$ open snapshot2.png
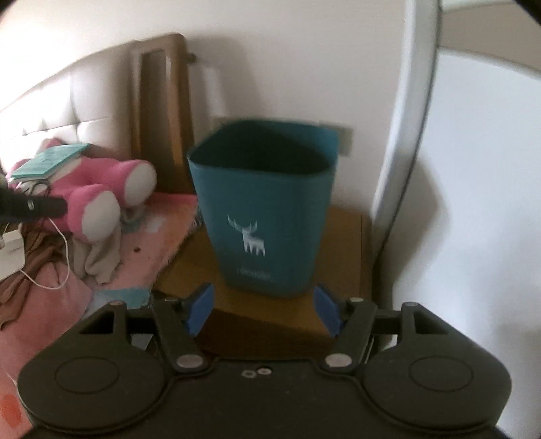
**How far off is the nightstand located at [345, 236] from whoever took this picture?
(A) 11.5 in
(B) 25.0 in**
B

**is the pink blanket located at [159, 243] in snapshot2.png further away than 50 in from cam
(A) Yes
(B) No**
B

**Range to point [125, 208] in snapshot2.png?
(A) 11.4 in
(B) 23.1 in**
B

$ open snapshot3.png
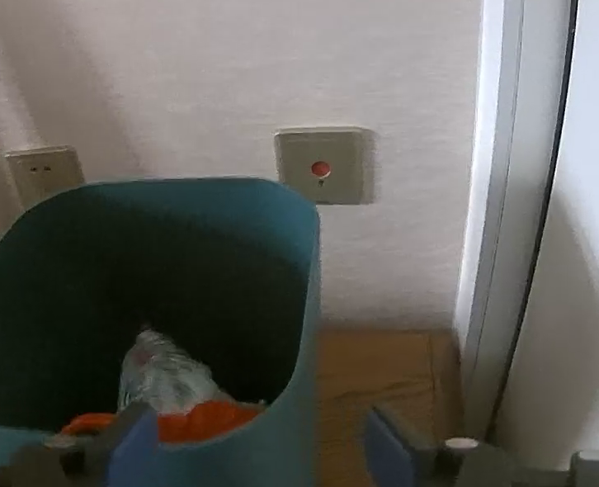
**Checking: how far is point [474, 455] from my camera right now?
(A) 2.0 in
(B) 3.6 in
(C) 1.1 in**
B

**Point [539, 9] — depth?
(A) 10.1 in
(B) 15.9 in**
B

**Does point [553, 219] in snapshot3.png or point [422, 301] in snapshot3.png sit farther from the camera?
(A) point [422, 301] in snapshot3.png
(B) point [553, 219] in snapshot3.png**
A

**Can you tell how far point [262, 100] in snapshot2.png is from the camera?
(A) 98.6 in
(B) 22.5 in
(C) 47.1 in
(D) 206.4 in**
B

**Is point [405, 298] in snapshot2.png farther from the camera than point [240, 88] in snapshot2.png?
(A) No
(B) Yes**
A

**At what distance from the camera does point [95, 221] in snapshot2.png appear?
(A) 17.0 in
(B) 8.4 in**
A

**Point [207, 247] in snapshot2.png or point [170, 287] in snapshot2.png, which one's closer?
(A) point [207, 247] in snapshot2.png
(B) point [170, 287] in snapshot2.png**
B

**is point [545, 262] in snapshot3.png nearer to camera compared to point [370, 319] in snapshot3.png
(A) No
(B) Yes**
B

